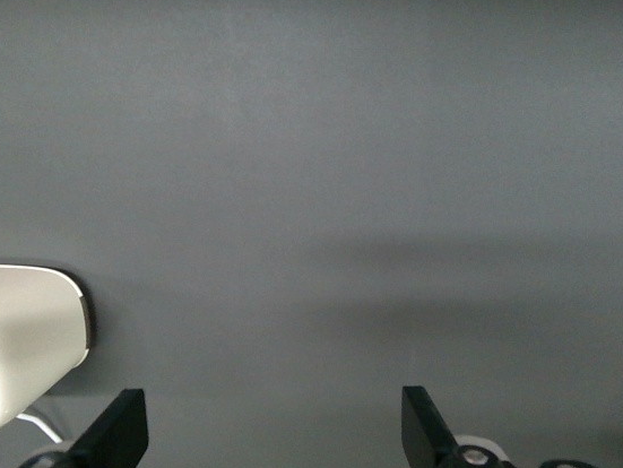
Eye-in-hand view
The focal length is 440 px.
Estimate depth: pixel (353, 144). Tell me briefly.
Somewhere near 49.1 cm.
From this vantage point, how far off is pixel (349, 208)? Tell me briefly.
50.6 cm.
Which of these is closer to the viewer: pixel (616, 8) or pixel (103, 358)? Answer in a sentence.
Pixel (616, 8) is nearer.
how far apart pixel (349, 208) and pixel (276, 66)
Tell me briefly.
About 17.5 cm, straight-line.
